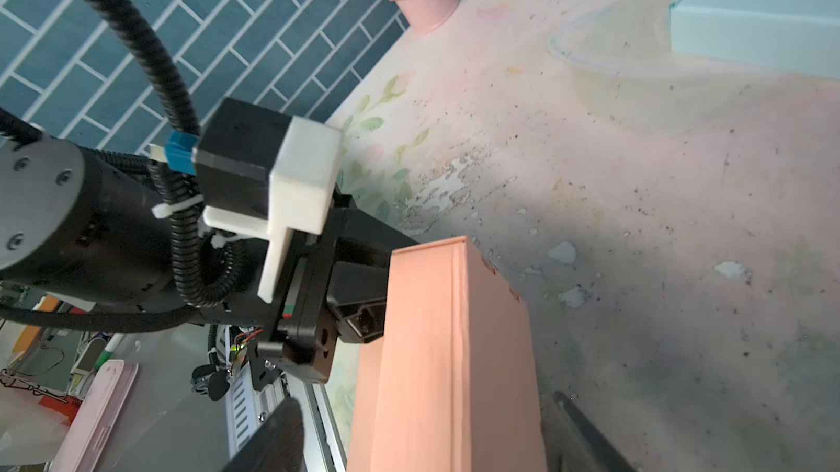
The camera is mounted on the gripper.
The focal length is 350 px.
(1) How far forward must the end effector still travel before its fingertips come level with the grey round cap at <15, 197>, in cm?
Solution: 7.0 centimeters
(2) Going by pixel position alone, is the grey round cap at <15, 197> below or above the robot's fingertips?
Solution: Above
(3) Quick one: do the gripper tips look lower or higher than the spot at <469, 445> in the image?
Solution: Higher
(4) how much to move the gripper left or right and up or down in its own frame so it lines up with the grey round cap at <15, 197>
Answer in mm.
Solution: 160 millimeters to the left, 28 millimeters up
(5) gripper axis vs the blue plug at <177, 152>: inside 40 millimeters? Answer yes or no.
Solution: No
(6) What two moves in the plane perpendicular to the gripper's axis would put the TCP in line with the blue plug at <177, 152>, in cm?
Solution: 8.7 centimeters to the left, 4.6 centimeters up
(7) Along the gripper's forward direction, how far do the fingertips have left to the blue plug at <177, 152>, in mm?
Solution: 66 millimeters
